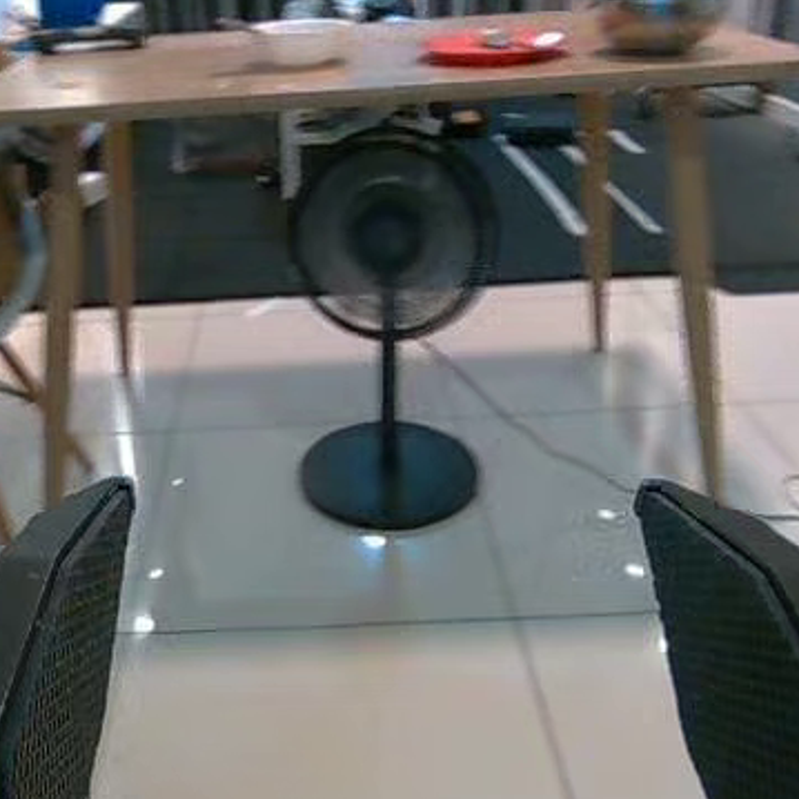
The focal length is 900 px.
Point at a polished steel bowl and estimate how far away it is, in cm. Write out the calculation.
Position in the image: (659, 18)
Endpoints: (599, 20), (719, 20)
Span in the image = 719 - 599 = 120 px
Actual span ~ 13.5 cm
Distance from the camera = focal length * actual span / span in the image = 900 * 13.5 / 120 = 101.2 cm
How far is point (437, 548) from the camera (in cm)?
134.7
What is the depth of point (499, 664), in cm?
114.0
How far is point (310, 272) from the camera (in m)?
1.326
